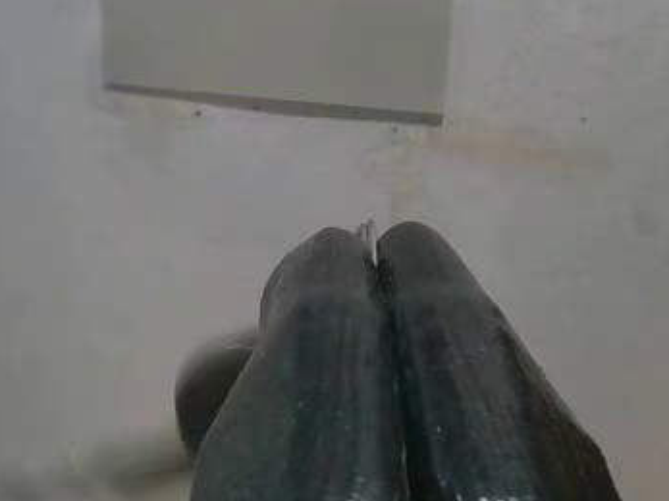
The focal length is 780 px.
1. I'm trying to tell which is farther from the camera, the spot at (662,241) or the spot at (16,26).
The spot at (16,26)
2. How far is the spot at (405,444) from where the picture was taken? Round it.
0.06 m
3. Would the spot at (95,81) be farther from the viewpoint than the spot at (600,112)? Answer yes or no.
Yes
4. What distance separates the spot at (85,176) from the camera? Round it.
0.69 m
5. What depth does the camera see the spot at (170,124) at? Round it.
0.64 m
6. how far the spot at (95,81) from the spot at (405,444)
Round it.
0.65 m
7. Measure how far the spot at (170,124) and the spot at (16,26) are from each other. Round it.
0.17 m
